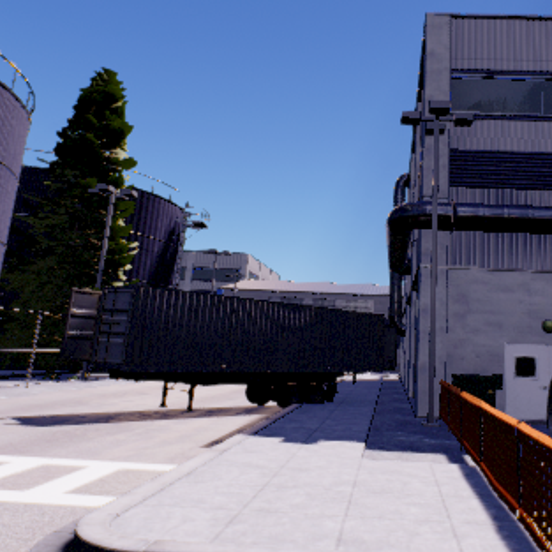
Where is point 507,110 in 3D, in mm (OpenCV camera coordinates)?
(8758, -6280, 19780)

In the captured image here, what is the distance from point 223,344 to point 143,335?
2.70 meters

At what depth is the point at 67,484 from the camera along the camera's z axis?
31.9ft

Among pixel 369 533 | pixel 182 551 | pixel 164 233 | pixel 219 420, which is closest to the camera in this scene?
pixel 182 551

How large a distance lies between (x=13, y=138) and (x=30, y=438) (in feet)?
56.2

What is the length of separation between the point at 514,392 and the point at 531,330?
2.17 meters

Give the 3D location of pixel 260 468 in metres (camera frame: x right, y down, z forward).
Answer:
(-0.17, 3.08, 9.73)

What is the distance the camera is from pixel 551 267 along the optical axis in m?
18.6

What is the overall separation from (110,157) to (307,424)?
80.3ft

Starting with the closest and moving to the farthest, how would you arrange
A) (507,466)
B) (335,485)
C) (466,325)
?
(507,466), (335,485), (466,325)

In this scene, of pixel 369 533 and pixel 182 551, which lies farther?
pixel 369 533

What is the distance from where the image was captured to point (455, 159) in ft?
65.0

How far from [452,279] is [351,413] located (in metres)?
5.72

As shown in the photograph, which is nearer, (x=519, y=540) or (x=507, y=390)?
(x=519, y=540)

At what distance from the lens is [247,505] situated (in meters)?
7.50

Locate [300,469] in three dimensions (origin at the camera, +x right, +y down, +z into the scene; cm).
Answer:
(48, 312, 963)

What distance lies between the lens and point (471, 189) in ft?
64.1

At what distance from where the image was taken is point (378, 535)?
632 centimetres

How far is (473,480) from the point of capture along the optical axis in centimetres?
898

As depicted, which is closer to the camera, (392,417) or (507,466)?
(507,466)

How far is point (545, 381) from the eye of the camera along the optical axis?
1836 cm

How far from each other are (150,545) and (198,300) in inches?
509

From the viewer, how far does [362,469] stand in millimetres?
9693
